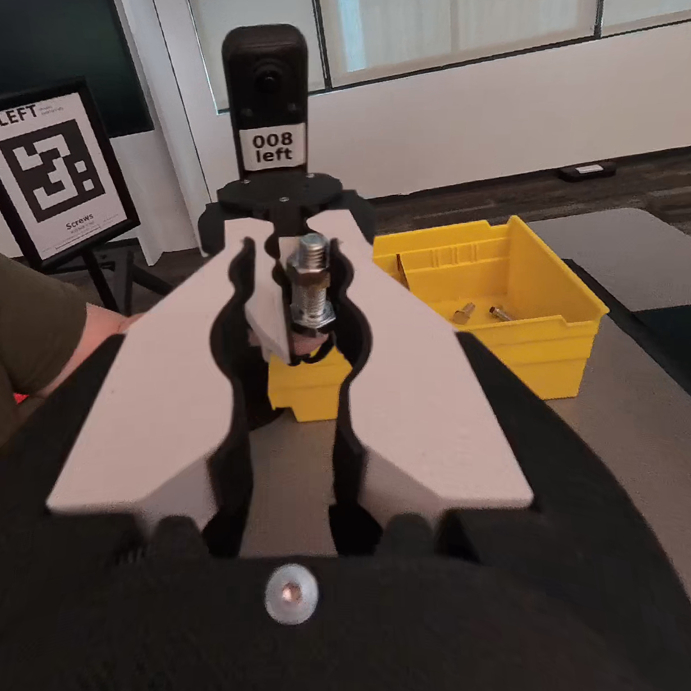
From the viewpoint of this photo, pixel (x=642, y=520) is seven centimetres away.
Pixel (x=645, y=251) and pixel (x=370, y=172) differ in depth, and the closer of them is pixel (x=645, y=251).
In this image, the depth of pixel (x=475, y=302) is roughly fifty-nine centimetres.
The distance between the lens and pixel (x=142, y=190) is two hundred fifty-five centimetres.
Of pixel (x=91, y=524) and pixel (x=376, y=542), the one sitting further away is pixel (x=376, y=542).
